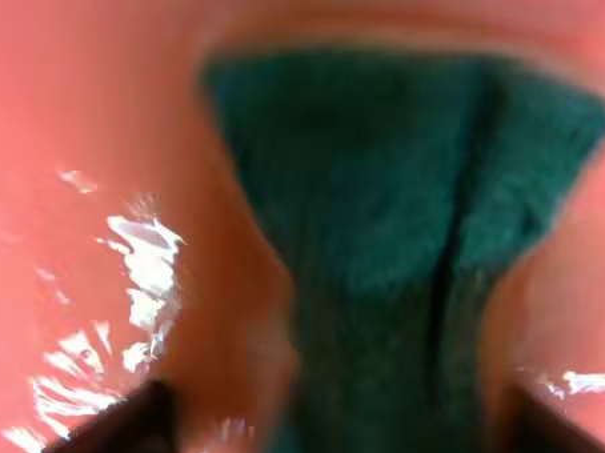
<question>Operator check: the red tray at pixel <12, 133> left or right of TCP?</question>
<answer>left</answer>
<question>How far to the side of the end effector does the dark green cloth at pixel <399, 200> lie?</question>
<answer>0.5 in right</answer>
